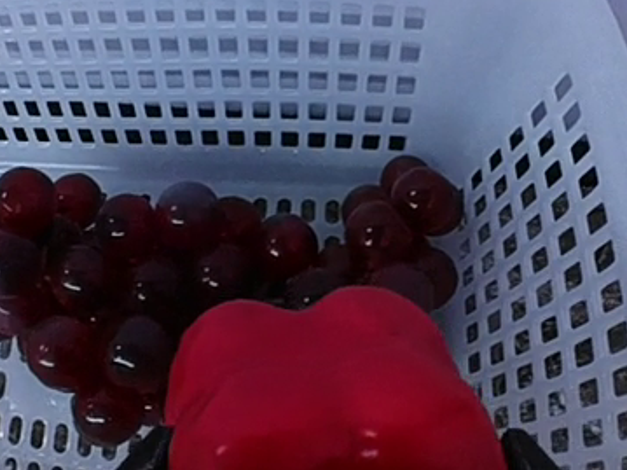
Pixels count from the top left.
Point to the white basket.
582,261
